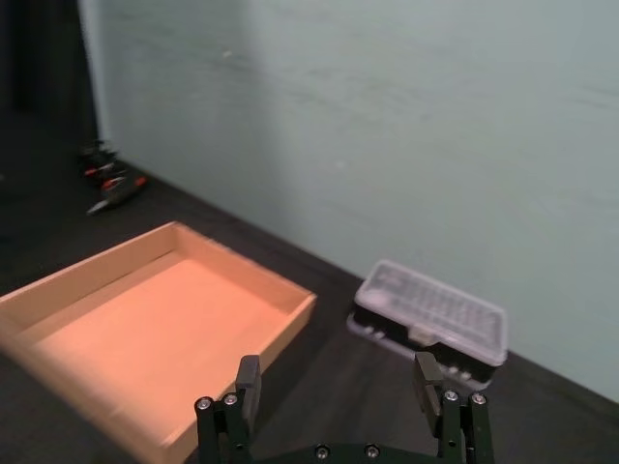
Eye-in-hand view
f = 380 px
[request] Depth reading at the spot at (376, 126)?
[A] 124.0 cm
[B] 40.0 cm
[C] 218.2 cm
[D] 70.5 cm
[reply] D
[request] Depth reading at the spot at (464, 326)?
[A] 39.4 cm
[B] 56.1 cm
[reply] A
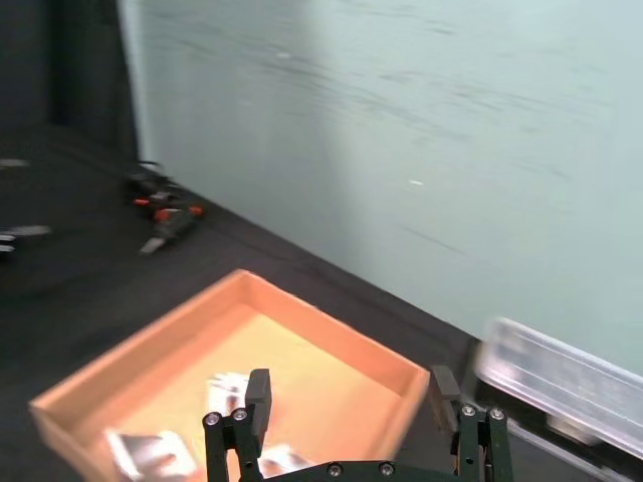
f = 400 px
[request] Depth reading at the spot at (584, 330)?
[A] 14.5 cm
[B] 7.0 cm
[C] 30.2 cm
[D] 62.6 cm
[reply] D
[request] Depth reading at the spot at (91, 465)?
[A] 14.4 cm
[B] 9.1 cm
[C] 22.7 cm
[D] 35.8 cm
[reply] C
